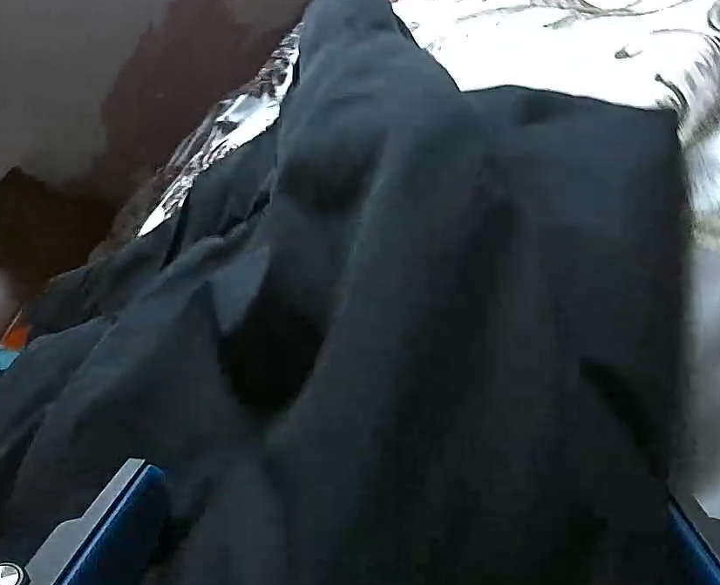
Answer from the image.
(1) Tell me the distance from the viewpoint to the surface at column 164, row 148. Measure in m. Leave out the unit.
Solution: 1.42
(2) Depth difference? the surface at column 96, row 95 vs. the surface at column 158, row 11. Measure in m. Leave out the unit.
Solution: 0.18
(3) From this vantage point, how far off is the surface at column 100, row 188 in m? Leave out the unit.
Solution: 1.55
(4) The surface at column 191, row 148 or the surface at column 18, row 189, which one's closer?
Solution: surface at column 191, row 148
